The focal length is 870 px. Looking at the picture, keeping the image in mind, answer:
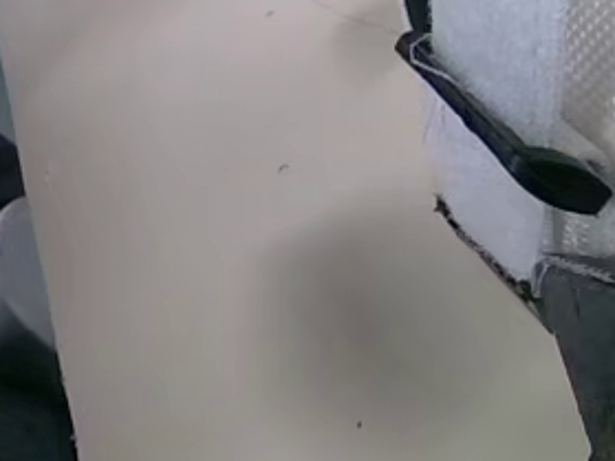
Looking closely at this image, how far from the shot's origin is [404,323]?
160 mm

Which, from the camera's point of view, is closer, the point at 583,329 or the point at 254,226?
the point at 583,329

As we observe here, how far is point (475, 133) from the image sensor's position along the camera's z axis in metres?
0.108

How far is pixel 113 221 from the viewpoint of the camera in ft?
0.658

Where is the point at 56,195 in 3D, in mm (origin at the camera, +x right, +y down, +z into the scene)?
(-63, -9, 212)

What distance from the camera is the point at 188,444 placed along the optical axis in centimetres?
17.1

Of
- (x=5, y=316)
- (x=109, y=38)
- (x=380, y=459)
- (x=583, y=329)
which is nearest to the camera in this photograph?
(x=583, y=329)

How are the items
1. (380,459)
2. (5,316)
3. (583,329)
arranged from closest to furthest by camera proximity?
(583,329), (380,459), (5,316)

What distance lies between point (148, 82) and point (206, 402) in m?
0.084

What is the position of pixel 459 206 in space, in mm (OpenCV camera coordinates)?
(24, -4, 145)

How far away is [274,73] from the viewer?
19.5 cm

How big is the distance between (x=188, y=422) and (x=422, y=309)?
5.2cm

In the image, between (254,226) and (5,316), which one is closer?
(254,226)

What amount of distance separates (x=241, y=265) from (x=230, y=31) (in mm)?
61

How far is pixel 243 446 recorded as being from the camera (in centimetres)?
16.5

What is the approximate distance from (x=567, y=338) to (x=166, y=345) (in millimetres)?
103

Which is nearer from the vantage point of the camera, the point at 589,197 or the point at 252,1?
the point at 589,197

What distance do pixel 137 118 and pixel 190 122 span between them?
0.055 ft

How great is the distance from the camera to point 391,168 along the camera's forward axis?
17.3 centimetres

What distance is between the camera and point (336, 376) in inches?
6.38

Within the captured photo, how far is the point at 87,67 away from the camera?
0.224 meters

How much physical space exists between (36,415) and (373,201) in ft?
0.703

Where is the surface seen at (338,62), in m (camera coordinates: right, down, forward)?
(0.006, -0.036, 0.188)
